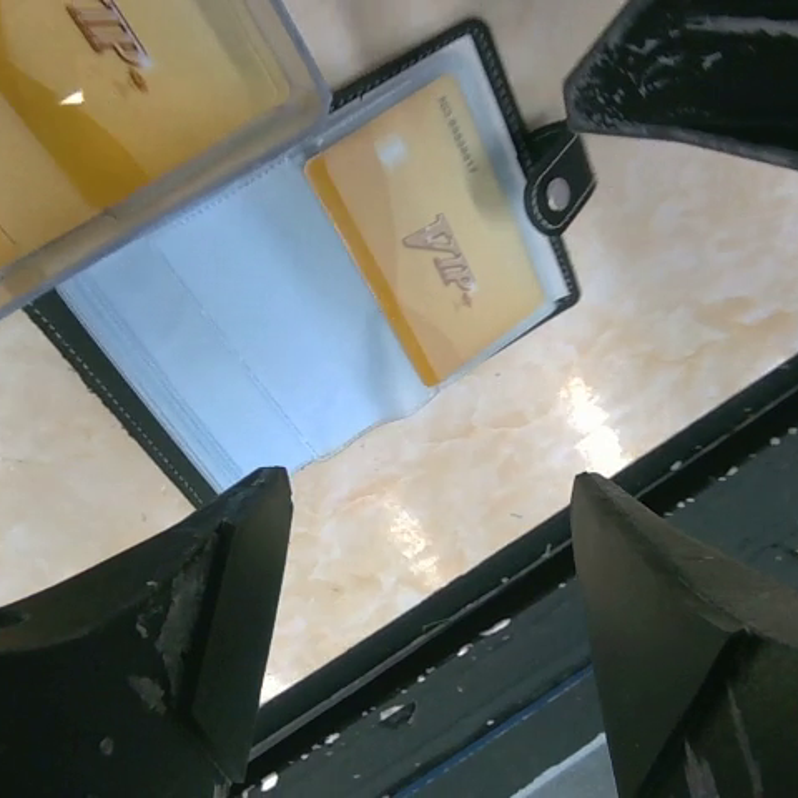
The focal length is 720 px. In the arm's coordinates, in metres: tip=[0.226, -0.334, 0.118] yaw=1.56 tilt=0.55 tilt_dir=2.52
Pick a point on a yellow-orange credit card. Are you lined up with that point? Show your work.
Yellow-orange credit card: pixel (421, 208)
Spot straight below the gripper: (326, 342)
Offset right in the picture ≈ 0.032 m
Offset up in the picture ≈ 0.040 m
Picture right, in the arm's axes = (cos(yaw), sin(yaw)) = (cos(1.56), sin(1.56)) = (0.011, 1.000)
Picture up, in the arm's axes = (-sin(yaw), cos(yaw)) = (-1.000, 0.011)
Move = offset right × picture right + offset up × picture up = 0.032 × (0.011, 1.000) + 0.040 × (-1.000, 0.011) = (-0.040, 0.032) m
Target = tip + move = (0.226, -0.334) + (-0.040, 0.032) = (0.186, -0.302) m
Length of the move = √((-0.040)² + 0.032²) = 0.051 m
Lined up (within 0.02 m)? 0.051 ≥ 0.02, so no
